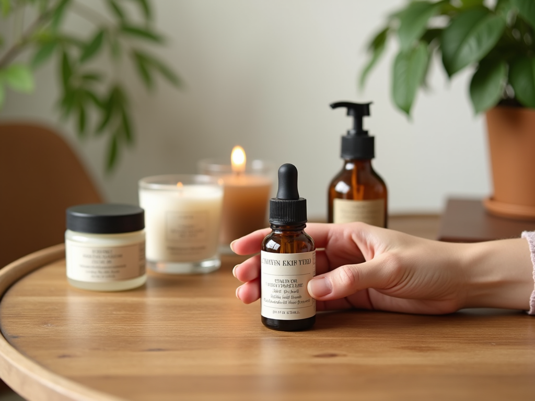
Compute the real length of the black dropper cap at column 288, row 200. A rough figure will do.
4cm.
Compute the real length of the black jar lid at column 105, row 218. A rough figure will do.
6cm.
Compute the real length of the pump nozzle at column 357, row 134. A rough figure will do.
4cm.
